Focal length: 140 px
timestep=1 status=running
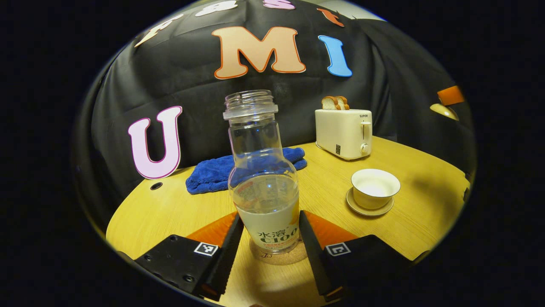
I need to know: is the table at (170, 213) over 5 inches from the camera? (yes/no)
yes

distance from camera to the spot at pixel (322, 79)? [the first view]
17.9 inches

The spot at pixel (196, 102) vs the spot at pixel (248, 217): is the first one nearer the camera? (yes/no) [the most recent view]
no

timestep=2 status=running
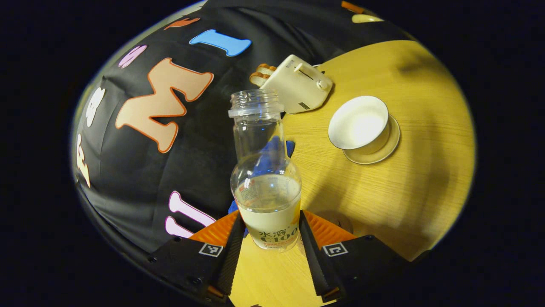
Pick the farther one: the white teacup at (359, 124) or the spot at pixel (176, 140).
the spot at pixel (176, 140)

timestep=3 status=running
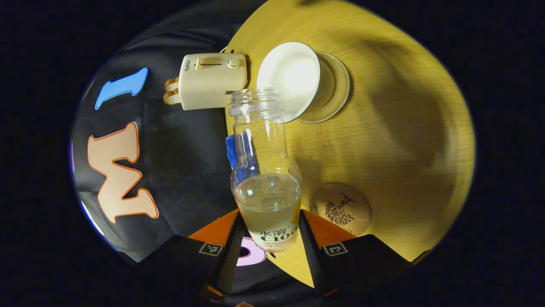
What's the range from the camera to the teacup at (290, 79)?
4.7 inches

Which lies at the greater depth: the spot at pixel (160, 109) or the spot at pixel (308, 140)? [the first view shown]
the spot at pixel (308, 140)

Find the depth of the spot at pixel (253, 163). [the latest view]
3.7 inches

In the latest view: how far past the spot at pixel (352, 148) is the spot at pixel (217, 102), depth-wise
7.6 inches

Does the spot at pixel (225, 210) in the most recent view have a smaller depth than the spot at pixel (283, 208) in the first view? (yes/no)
no

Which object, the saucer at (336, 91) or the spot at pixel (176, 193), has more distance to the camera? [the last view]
the spot at pixel (176, 193)

